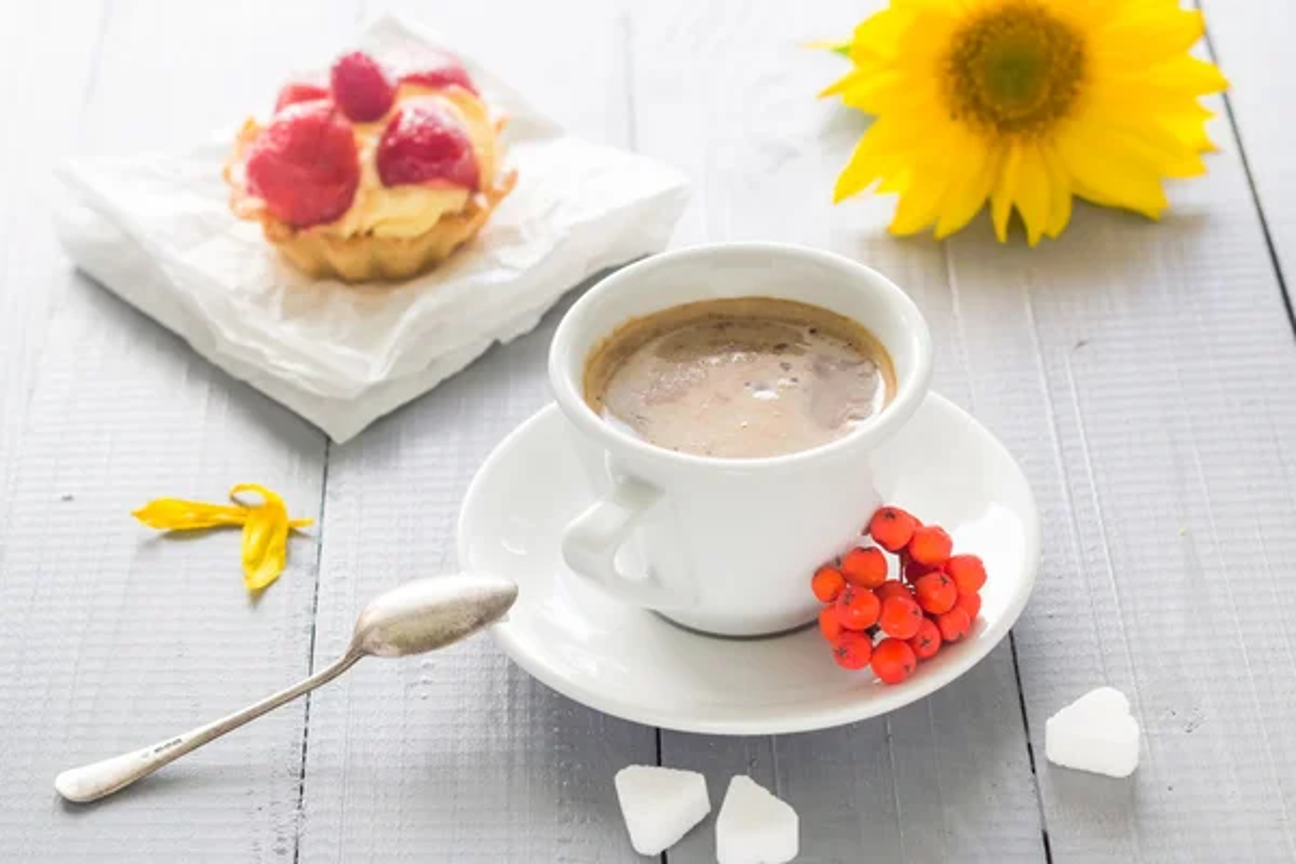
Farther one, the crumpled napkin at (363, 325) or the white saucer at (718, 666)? The crumpled napkin.
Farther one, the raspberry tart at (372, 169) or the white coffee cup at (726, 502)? The raspberry tart.
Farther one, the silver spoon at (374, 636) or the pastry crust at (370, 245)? The pastry crust.
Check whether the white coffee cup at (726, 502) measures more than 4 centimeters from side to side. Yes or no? Yes.
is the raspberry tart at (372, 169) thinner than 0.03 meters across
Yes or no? No.
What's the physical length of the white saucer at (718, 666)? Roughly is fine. 14 centimeters.
